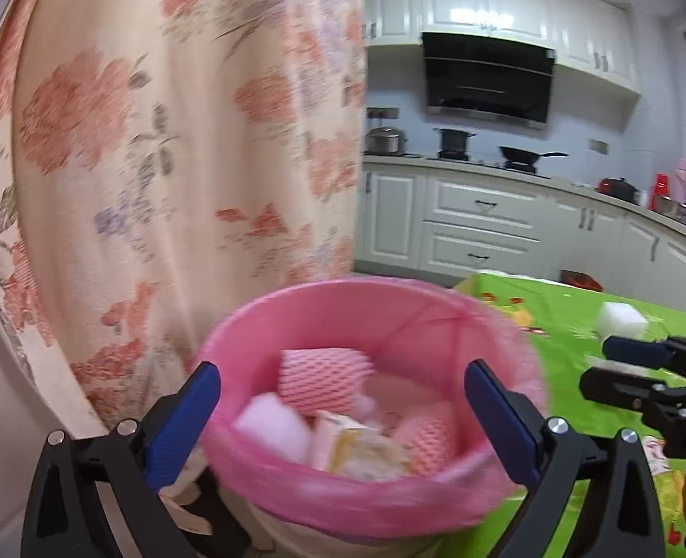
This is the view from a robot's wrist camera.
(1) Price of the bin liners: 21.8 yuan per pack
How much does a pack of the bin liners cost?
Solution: A pack of the bin liners costs 21.8 yuan.
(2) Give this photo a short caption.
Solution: Gripper over a pink-lined bin
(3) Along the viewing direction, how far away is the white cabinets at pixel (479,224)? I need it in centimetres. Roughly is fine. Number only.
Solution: 160
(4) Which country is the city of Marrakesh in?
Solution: Marrakesh is in Morocco.
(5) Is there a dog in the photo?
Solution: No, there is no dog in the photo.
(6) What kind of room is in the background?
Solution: A kitchen
